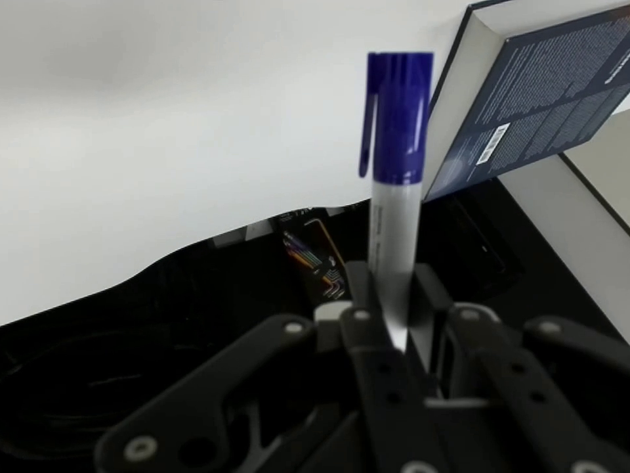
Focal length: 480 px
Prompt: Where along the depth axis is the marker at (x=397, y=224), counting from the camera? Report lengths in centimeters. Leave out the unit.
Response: 15.1

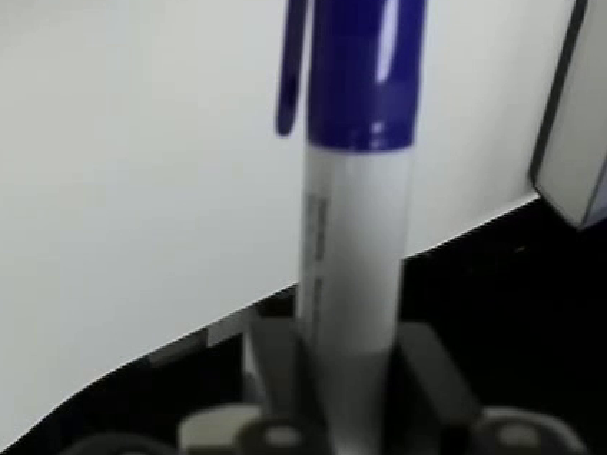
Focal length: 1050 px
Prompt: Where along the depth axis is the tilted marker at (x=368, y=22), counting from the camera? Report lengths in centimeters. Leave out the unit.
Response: 13.5

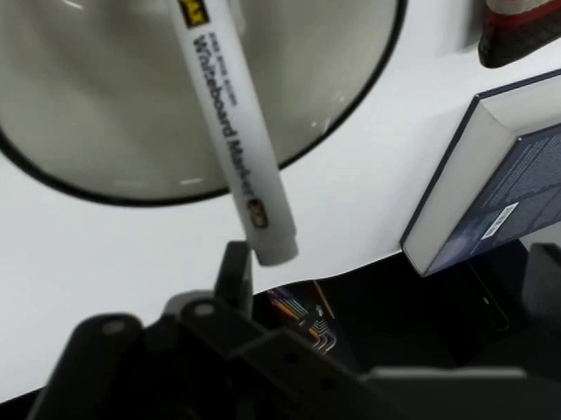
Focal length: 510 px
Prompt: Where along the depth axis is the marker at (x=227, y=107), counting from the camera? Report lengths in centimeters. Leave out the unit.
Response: 12.7

